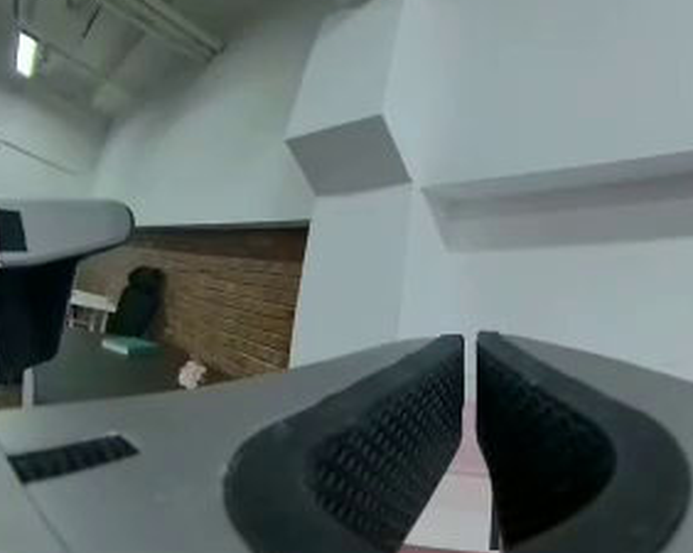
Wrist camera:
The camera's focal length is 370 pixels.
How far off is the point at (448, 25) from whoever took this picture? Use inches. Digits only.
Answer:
39.2
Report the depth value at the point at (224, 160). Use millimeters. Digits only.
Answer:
1998
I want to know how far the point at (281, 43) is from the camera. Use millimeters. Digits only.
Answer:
1917
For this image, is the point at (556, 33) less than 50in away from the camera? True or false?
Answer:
true
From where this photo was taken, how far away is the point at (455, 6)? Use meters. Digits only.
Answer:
0.985
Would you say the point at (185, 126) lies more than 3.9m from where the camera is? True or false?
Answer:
false
